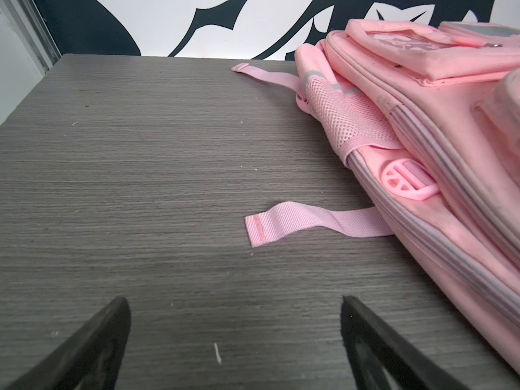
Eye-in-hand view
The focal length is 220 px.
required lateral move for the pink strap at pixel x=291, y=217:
right
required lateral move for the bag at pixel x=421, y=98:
right
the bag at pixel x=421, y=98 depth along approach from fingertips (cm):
13
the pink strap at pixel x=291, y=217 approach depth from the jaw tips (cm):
9
